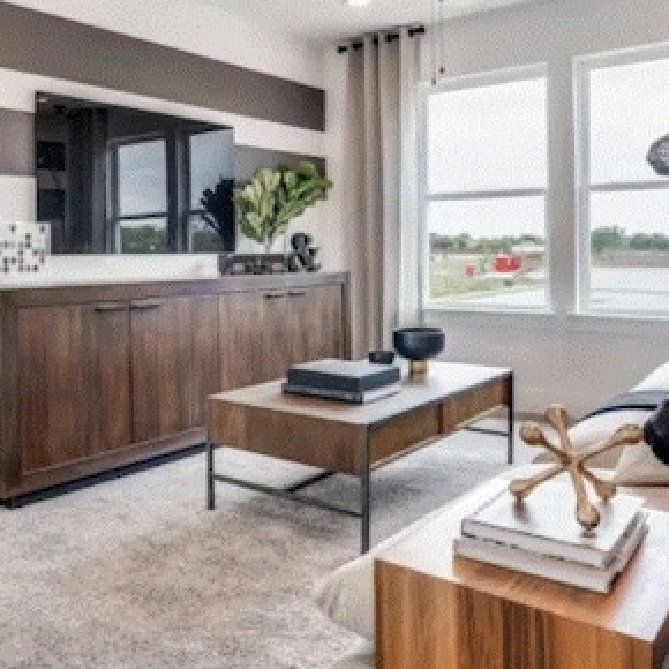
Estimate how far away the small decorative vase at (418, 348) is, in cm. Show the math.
Edge pixels: (392, 345), (445, 345)
Real size: about 23.2 cm
Size in the image = 445 - 392 = 53 px
Focal length: about 750 px
Depth = focal length * real size / size in the image = 750 * 23.2 / 53 = 328.3 cm
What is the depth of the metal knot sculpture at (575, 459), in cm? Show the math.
Edge pixels: (508, 489), (641, 429)
Real size: about 23.6 cm
Size in the image = sqrt((641 - 508)^2 + (489 - 429)^2) = 146 px
Depth = focal length * real size / size in the image = 750 * 23.6 / 146 = 121.2 cm
